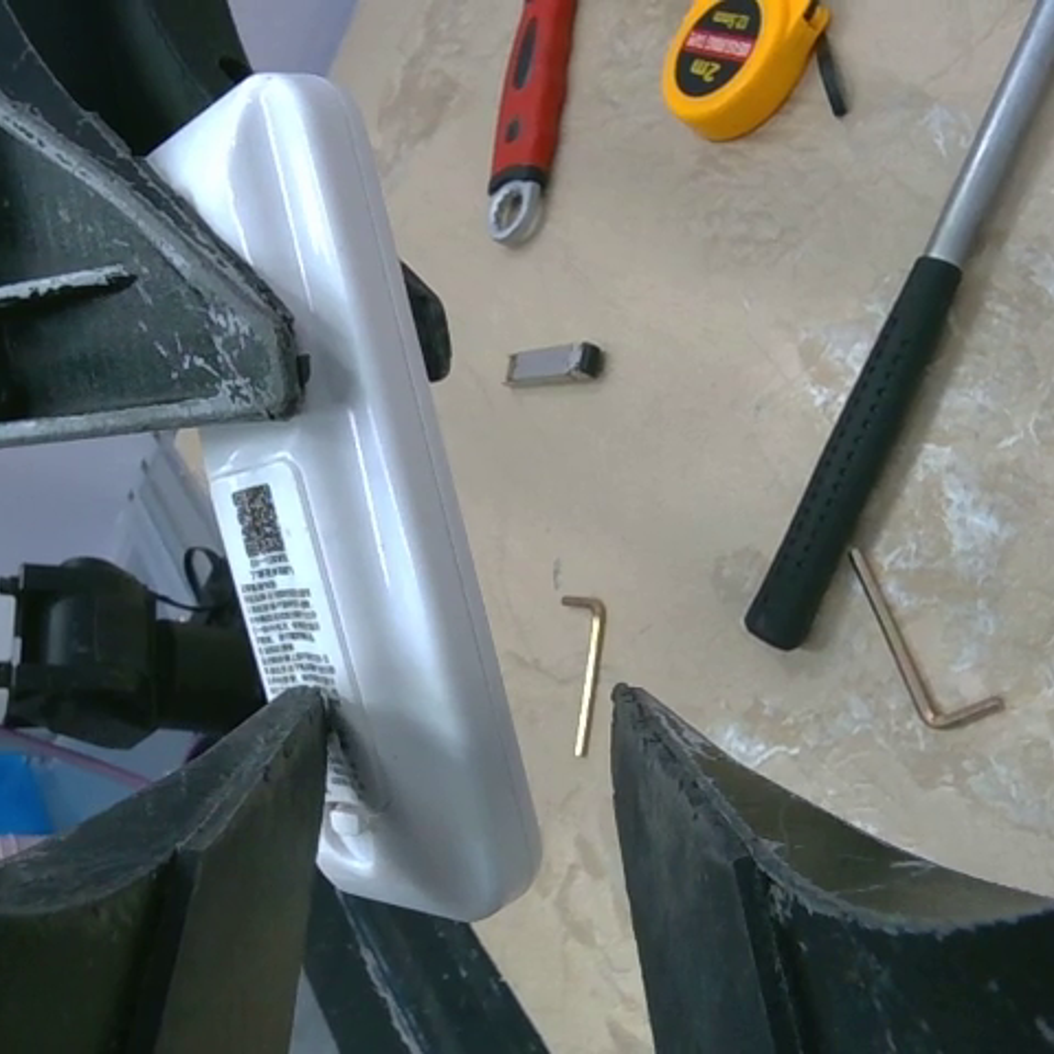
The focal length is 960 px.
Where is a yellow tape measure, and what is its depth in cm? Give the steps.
Location: (747, 42)
Opposite edges: (662, 79), (826, 50)
Size in pixels = √((826 − 662)² + (79 − 50)²) = 167 px
Physical size ≈ 6.2 cm
Depth = focal length × physical size / size in pixels = 960 × 6.2 / 167 = 35.6 cm
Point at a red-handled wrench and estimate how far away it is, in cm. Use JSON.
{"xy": [539, 49], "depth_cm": 45.6}
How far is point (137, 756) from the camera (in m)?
0.664
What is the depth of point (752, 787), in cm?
9.9
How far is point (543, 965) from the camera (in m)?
0.363
